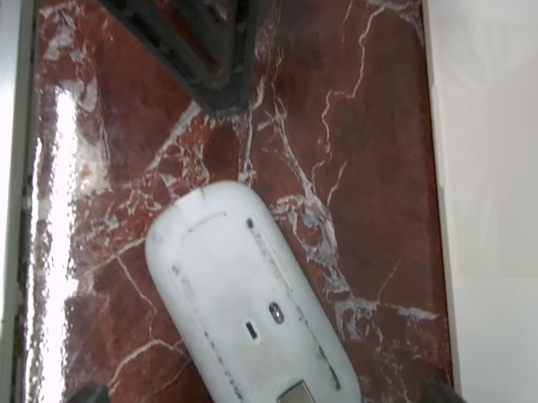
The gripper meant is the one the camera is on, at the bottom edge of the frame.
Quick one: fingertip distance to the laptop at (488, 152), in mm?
174 millimeters.
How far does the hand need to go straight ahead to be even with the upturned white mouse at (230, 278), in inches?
2.1 inches.
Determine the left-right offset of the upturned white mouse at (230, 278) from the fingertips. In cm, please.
1.4 centimeters to the left.
